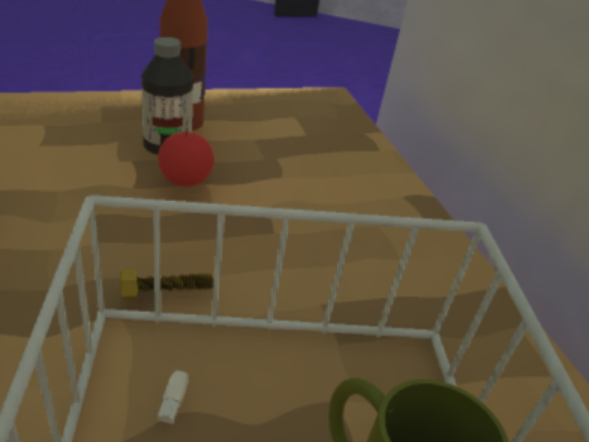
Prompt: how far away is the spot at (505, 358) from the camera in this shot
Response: Estimated at 15.2 in.

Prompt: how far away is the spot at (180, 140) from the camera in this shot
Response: Estimated at 24.4 in.

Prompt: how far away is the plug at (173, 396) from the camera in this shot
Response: Estimated at 16.0 in.

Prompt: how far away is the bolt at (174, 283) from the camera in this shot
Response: Estimated at 19.6 in.

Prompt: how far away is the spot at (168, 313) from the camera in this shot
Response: Estimated at 18.8 in.

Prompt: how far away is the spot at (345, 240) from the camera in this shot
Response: Estimated at 17.2 in.

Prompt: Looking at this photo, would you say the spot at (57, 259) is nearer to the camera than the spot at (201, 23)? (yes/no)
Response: yes

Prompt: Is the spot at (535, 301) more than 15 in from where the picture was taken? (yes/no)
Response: yes

